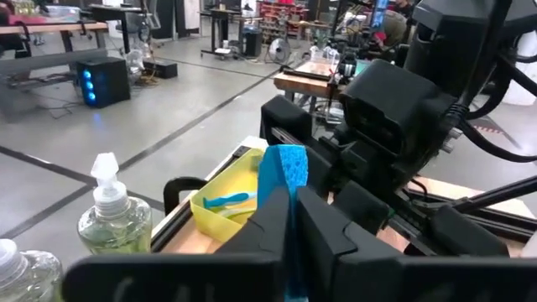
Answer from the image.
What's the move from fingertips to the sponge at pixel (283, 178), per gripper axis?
left: 5 mm, up: 8 mm and forward: 4 mm
